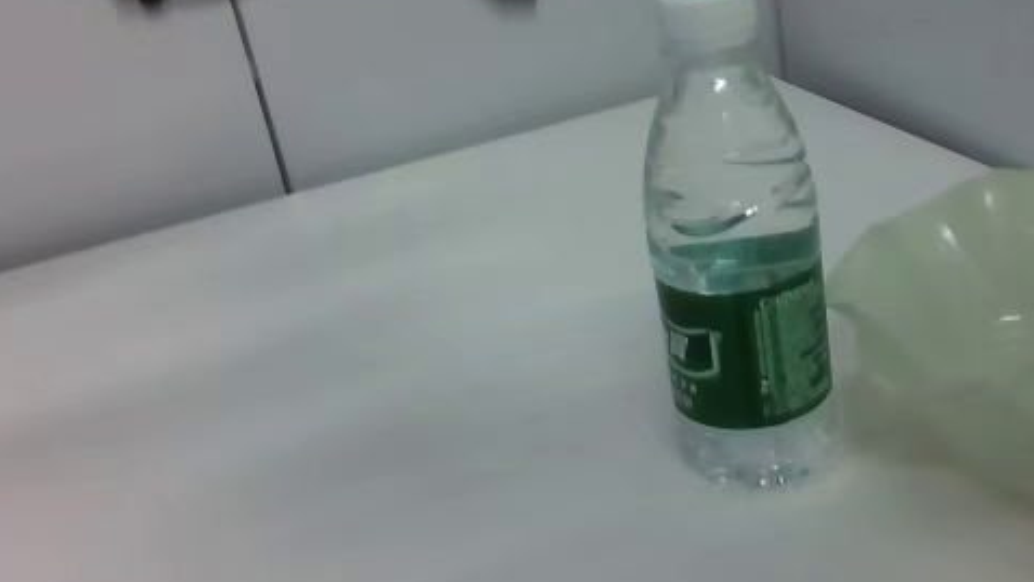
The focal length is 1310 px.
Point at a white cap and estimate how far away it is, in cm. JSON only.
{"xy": [710, 11], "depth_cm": 41.2}
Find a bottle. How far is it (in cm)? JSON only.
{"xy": [730, 180], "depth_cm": 43.0}
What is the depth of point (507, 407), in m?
0.560
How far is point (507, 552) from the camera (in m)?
0.467
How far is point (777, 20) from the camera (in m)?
0.946
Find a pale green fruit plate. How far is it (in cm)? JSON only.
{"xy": [965, 295], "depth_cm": 54.0}
